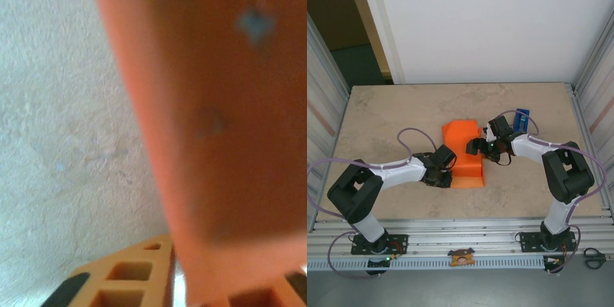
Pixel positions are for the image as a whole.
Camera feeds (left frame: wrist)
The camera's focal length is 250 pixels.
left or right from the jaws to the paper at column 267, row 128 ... Right
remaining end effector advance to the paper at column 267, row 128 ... 1.3 cm
